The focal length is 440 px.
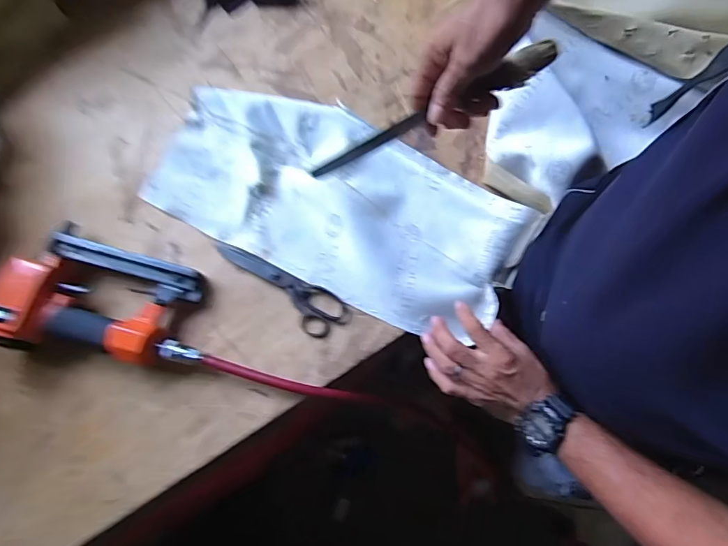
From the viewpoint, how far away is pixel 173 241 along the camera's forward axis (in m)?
0.63

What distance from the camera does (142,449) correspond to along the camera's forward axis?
57.4cm

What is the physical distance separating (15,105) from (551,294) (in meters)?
0.78

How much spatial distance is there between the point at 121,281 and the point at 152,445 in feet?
0.68

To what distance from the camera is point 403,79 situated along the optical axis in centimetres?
63.8

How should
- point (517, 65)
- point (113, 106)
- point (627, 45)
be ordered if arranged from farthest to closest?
point (113, 106) → point (627, 45) → point (517, 65)

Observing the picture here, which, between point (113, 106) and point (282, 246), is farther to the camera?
point (113, 106)

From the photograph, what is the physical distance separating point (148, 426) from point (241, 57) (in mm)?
524

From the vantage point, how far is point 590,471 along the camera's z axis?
0.41m

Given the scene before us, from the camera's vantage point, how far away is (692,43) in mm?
527

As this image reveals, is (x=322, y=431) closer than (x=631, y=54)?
No

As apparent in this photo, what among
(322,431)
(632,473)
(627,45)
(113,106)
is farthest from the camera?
(322,431)

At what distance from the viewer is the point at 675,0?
54.1 cm

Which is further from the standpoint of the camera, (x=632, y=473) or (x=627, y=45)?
(x=627, y=45)

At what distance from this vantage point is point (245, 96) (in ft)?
2.07

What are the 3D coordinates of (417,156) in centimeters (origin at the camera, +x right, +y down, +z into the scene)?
(7.5, -16.0, 60.2)

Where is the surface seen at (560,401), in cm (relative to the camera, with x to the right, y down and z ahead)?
(21.1, 13.8, 45.5)

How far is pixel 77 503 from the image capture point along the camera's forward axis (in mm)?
575

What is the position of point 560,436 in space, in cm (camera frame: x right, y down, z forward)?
(20.1, 16.7, 43.3)

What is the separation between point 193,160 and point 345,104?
0.23 meters

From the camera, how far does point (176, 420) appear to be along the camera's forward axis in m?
0.58

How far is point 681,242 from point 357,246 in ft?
1.33

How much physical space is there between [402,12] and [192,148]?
1.209 ft
